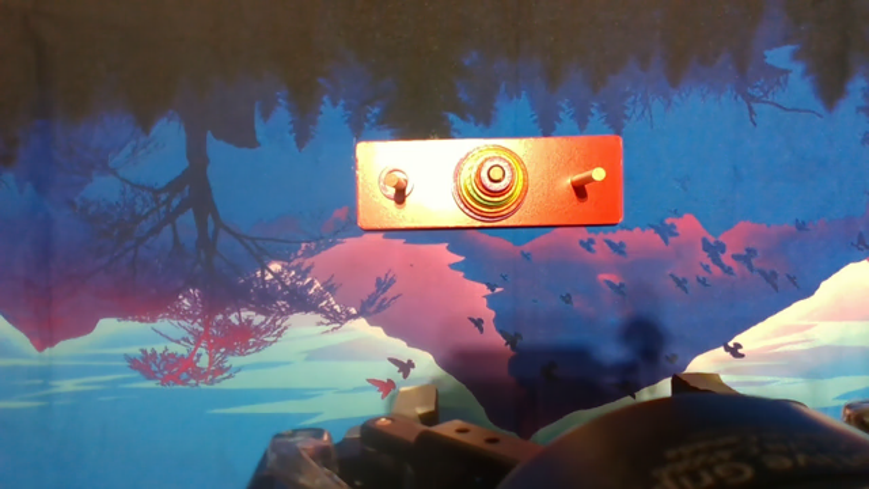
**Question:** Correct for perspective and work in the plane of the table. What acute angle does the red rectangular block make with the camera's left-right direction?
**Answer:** 1 deg.

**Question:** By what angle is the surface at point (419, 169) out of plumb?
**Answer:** 87 deg.

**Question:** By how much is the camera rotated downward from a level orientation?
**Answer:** 89 deg.

